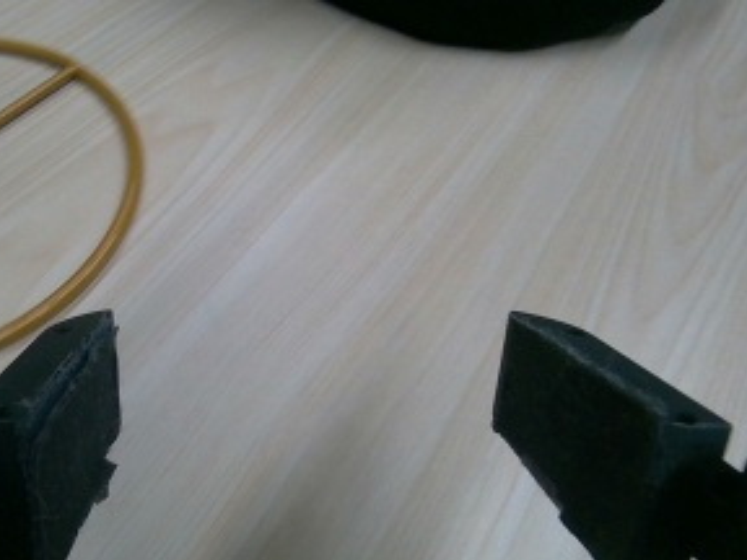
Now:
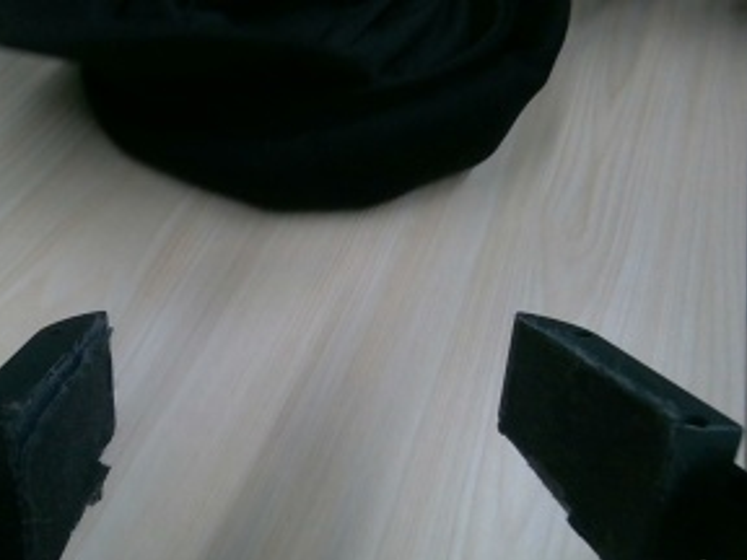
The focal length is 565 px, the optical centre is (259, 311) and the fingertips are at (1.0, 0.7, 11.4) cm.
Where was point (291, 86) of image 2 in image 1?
out of view
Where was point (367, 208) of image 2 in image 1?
[516, 54]
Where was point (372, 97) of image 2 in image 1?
out of view
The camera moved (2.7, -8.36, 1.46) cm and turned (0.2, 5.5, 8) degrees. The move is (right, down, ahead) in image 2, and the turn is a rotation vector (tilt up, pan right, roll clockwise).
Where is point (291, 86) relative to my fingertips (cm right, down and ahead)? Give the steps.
In image 1: out of view, so can't triangulate
Depth ≈ 22.6 cm
Right of the camera = (x - centre x) × depth / focal length = (291 - 259) × 22.6 / 565 = 1.3 cm
Down from the camera = (y - centre y) × depth / focal length = (86 - 311) × 22.6 / 565 = -9.0 cm
From the fingertips = (right, down, depth) - fingertips = (1.3, -9.0, 22.6) - (1.0, 0.7, 11.4) = (0.3, -9.7, 11.2) cm
Between the fingers? no
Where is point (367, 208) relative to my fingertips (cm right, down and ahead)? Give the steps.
In image 1: (516, 54)
Lens distortion: small
With the camera's turn undone = (516, 54) rotated by (-0.2, -5.5, -8) degrees = (417, 37)
Parallax in y = 37 - 208 = -171 px
Pixels from centre = 37 - 311 = -274 px
Depth = (focal length × move down - pixels from centre × move ahead) / parallax = (565 × (-8.36) - (-274) × 1.46) / (-171) = (-4723.4 - (-400.04)) / (-171) = -4323.36 / (-171) = 25.3 cm
Right of the camera = (x - centre x) × depth / focal length = (367 - 259) × 25.3 / 565 = 4.8 cm
Down from the camera = (y - centre y) × depth / focal length = (208 - 311) × 25.3 / 565 = -4.6 cm
From the fingertips = (right, down, depth) - fingertips = (4.8, -4.6, 25.3) - (1.0, 0.7, 11.4) = (3.8, -5.3, 13.9) cm
Between the fingers? no
